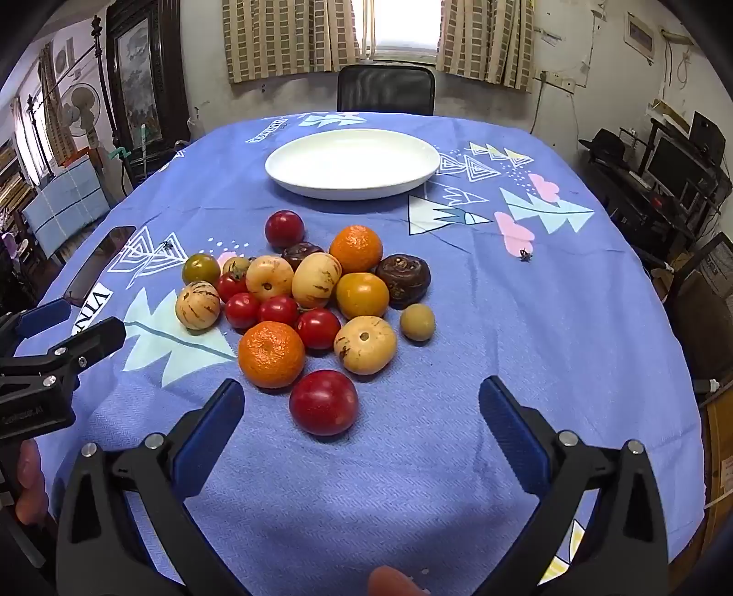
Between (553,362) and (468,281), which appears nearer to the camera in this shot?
(553,362)

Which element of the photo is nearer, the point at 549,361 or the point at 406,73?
the point at 549,361

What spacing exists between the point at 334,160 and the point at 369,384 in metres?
0.375

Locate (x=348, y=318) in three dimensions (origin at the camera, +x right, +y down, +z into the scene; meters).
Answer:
(-0.011, 0.014, 0.210)

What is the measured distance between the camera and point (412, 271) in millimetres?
225

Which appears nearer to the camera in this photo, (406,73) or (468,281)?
(468,281)

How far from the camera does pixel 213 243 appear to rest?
11.71 inches

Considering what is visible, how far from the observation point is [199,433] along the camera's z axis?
6.7cm

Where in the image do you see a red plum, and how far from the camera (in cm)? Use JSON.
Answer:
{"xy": [322, 402], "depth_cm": 14.6}

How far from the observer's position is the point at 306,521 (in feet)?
0.409

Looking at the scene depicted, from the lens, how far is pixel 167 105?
3.300 ft

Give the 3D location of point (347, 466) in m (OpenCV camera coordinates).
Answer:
(-0.009, 0.101, 0.150)

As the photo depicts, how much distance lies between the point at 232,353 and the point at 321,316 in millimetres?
78

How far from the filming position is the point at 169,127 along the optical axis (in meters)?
1.104

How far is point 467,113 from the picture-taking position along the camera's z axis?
3.825 ft

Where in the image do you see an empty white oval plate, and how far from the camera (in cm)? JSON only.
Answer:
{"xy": [293, 183], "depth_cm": 30.7}

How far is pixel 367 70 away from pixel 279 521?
4.584 ft

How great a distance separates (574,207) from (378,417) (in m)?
0.413

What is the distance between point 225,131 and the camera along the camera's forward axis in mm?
612
